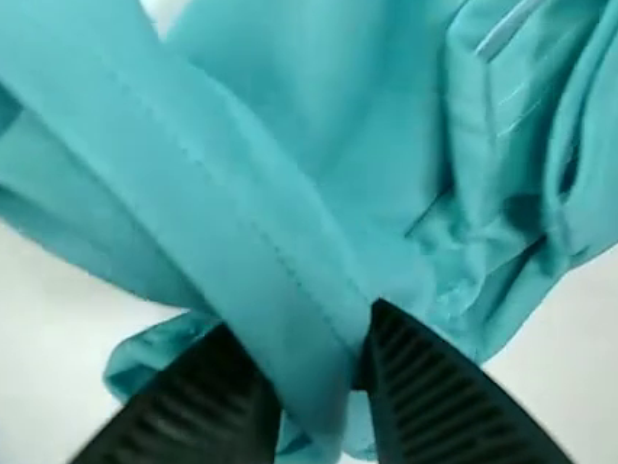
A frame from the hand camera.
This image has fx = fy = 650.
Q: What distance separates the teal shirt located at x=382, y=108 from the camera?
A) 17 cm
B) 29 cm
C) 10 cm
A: A
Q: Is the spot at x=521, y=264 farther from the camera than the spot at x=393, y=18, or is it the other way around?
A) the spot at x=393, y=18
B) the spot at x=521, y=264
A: B
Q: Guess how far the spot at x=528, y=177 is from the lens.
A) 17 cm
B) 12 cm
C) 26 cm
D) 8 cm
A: A
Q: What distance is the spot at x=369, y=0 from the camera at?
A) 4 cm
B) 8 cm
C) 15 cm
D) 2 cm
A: C
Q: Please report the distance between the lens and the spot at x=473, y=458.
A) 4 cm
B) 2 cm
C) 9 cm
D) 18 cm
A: C
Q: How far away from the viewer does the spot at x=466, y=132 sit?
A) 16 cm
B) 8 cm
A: A
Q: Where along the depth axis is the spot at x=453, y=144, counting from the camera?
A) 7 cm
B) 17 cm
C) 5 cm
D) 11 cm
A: B
